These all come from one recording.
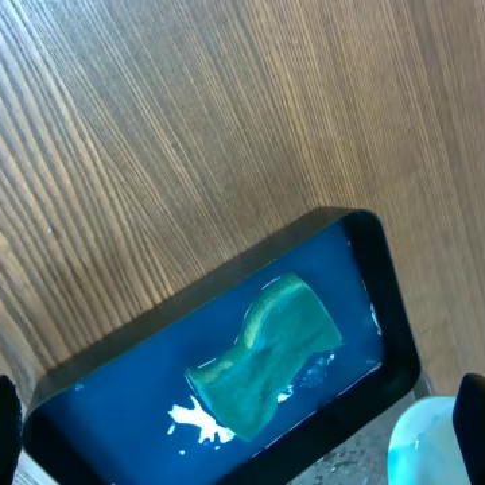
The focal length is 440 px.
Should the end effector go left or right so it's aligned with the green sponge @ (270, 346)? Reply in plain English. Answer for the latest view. Relative to the end effector, the green sponge @ (270, 346) falls on the right.
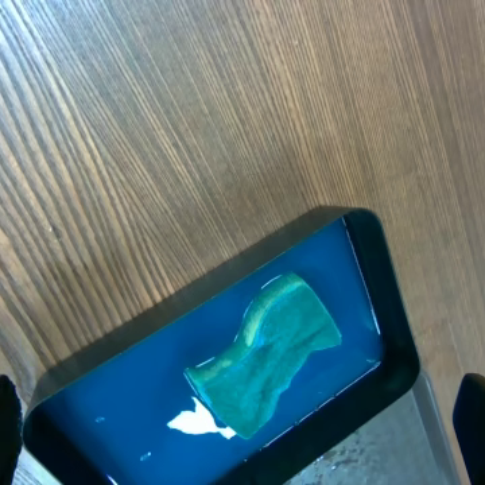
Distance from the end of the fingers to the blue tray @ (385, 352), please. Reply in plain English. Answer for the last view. The blue tray @ (385, 352) sits 33.3 centimetres from the gripper's fingertips.
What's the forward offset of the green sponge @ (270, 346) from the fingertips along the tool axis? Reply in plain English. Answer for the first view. The approach depth from the fingertips to the green sponge @ (270, 346) is about 18.0 centimetres.
